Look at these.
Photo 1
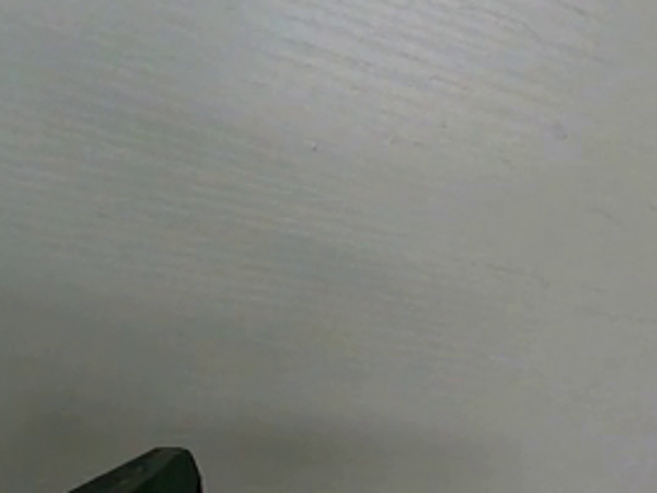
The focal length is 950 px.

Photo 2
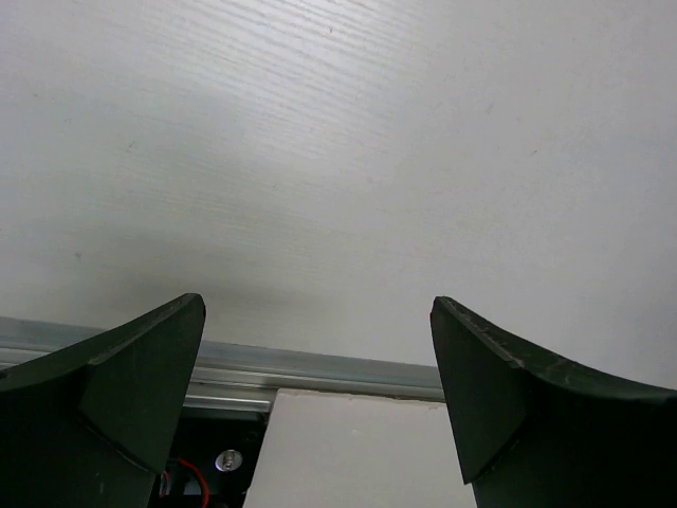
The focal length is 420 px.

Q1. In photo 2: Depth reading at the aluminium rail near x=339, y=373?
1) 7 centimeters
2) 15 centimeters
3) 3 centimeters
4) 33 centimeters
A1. 4)

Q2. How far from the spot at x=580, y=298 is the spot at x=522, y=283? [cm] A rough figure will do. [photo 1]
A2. 2 centimeters

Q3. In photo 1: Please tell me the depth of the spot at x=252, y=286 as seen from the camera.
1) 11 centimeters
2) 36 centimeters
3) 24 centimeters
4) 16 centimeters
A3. 3)

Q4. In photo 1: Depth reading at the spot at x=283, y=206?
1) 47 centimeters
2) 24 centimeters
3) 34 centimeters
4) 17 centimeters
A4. 2)

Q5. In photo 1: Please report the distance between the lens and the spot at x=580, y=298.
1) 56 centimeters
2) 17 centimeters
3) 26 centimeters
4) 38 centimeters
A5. 3)

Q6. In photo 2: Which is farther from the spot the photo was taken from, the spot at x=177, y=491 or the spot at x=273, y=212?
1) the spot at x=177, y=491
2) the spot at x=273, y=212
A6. 1)

